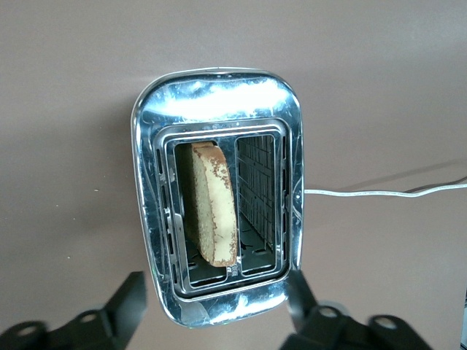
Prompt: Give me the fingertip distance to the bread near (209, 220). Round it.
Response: 0.07 meters

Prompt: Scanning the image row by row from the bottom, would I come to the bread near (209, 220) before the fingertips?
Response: no

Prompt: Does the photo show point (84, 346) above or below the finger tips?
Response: below

